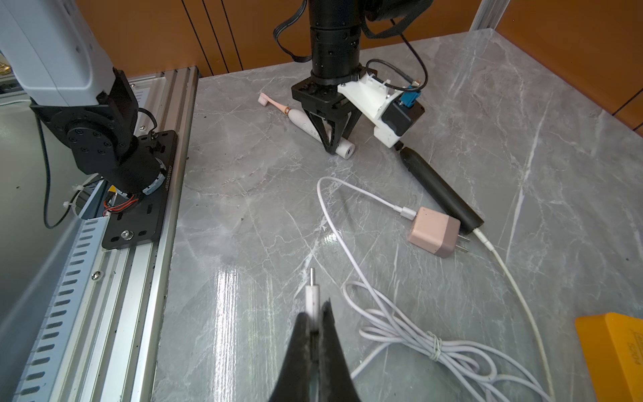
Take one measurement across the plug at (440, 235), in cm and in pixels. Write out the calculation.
Physical size ≈ 4.4 cm
Endpoints: (433, 253), (449, 216)
Size in pixels = √((449 - 433)² + (253 - 216)²) = 40 px
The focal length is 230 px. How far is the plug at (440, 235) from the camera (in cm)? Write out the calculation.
Depth = focal length · physical size / size in pixels = 230 · 4.4 / 40 = 25.3 cm
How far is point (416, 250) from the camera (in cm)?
27.2
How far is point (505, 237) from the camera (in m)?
0.27
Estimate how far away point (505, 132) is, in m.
0.36
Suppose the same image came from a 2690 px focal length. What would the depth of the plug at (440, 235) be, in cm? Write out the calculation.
Depth = focal length · physical size / size in pixels = 2690 · 4.4 / 40 = 295.9 cm
